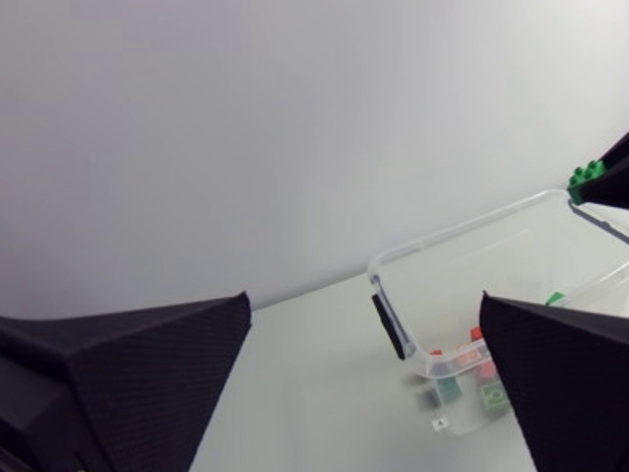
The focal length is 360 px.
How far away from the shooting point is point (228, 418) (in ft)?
1.596

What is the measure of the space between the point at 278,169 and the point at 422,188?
27.9 cm

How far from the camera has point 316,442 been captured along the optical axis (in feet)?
1.346

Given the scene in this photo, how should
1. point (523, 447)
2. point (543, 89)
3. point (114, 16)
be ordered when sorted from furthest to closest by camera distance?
point (543, 89)
point (114, 16)
point (523, 447)

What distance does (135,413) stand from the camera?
5.6 centimetres

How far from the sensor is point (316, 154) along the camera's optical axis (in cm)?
62.5

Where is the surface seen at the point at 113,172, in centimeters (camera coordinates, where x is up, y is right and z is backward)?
(10.7, -37.0, -58.4)

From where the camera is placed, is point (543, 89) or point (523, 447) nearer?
point (523, 447)

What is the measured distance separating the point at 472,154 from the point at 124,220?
2.264ft

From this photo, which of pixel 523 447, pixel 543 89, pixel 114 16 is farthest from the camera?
pixel 543 89

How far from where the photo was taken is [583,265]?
38.0cm

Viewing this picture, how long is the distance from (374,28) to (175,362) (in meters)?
0.618

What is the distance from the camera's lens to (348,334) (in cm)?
57.5

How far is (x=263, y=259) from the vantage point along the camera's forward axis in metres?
0.694

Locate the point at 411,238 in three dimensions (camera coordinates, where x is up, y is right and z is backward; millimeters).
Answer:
(-6, 196, -720)

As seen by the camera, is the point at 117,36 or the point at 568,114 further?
the point at 568,114

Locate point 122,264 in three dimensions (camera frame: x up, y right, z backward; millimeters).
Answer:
(-61, -386, -658)

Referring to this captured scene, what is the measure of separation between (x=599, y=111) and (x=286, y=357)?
2.956ft

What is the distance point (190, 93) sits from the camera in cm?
55.1

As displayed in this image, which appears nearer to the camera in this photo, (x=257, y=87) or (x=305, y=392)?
(x=305, y=392)

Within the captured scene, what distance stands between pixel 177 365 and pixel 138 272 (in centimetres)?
68.4

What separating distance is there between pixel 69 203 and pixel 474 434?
2.476ft

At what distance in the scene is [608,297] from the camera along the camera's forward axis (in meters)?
0.274
